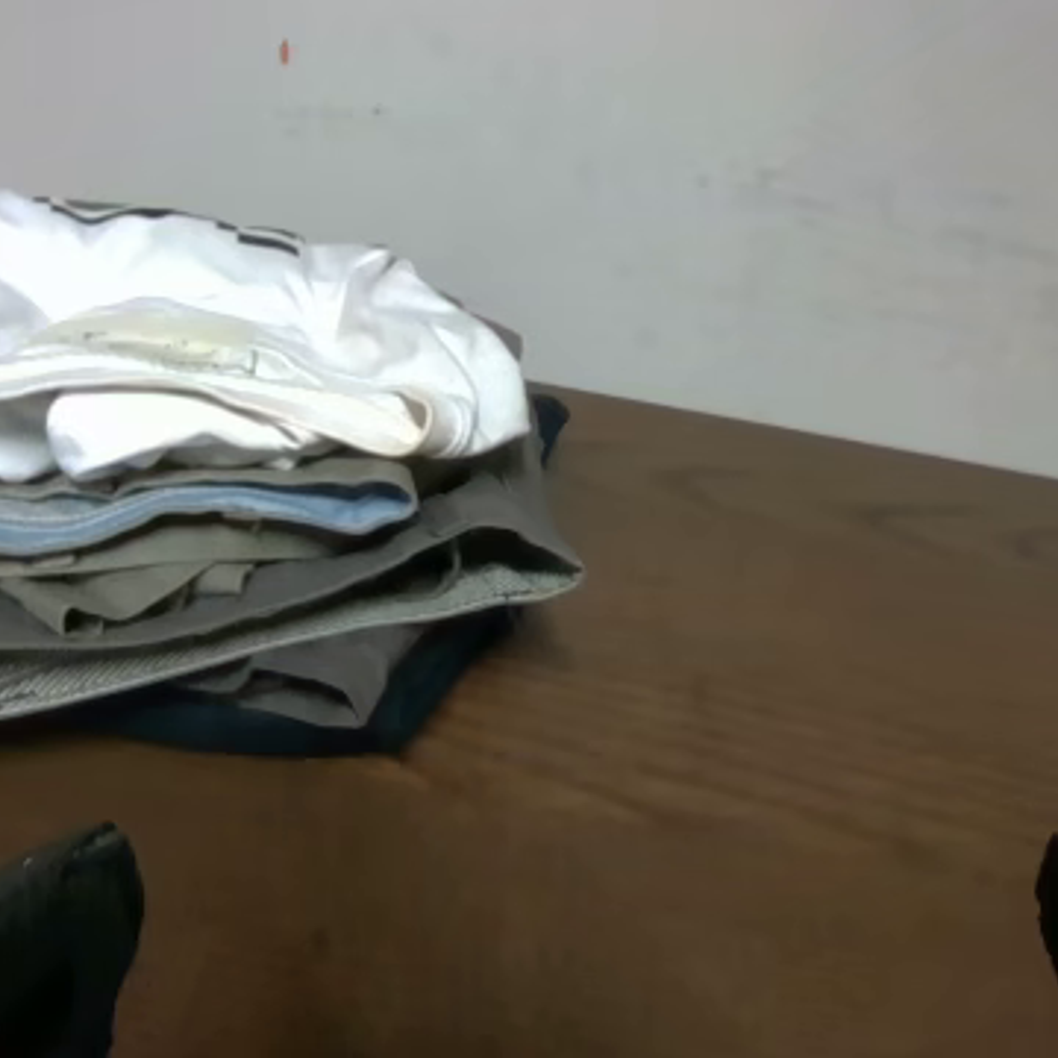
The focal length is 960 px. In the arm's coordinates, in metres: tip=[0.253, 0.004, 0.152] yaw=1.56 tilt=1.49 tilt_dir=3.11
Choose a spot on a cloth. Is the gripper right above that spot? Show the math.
Cloth: pixel (95, 342)
Spot straight below the gripper: below the picture
Offset right in the picture ≈ -0.151 m
Offset up in the picture ≈ 0.230 m
Picture right, in the arm's axes = (cos(yaw), sin(yaw)) = (cos(1.56), sin(1.56)) = (0.011, 1.000)
Picture up, in the arm's axes = (-sin(yaw), cos(yaw)) = (-1.000, 0.011)
Move = offset right × picture right + offset up × picture up = -0.151 × (0.011, 1.000) + 0.230 × (-1.000, 0.011) = (-0.232, -0.148) m
Target = tip + move = (0.253, 0.004) + (-0.232, -0.148) = (0.021, -0.144) m
Length of the move = √((-0.232)² + (-0.148)²) = 0.275 m
Lined up (within 0.02 m)? 0.275 ≥ 0.02, so no
